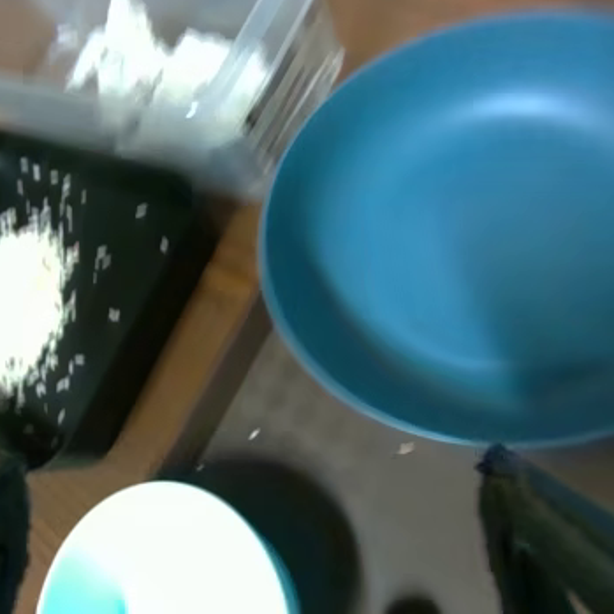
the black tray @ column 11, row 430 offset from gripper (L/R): left 145 mm
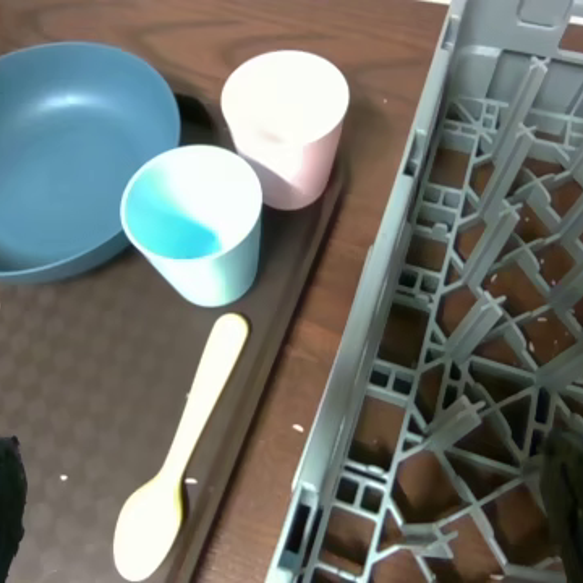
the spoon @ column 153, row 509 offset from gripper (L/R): left 67 mm
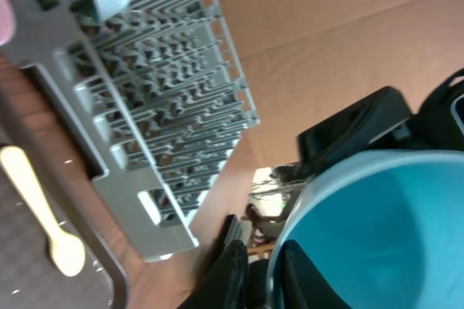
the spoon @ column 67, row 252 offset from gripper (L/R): left 220 mm
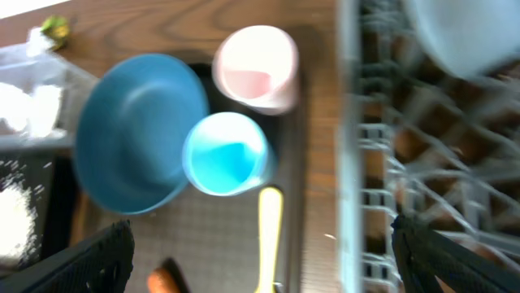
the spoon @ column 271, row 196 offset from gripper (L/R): right 15 mm
